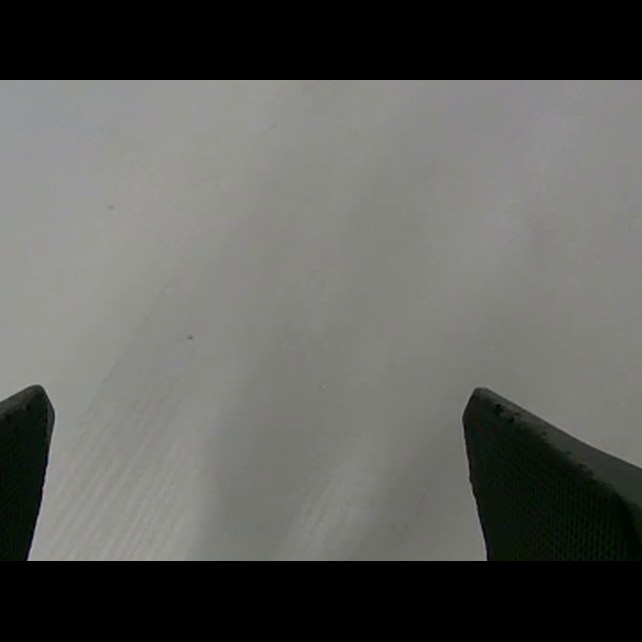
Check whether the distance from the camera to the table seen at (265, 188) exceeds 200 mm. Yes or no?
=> Yes.
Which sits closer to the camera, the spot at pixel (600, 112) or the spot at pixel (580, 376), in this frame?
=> The spot at pixel (580, 376).
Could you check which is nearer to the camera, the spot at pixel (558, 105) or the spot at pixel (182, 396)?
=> The spot at pixel (182, 396).
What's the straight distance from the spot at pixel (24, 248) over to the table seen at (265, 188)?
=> 113 mm.
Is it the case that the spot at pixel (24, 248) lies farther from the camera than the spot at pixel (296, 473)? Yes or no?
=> Yes.
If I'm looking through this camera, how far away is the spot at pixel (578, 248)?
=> 280 mm.
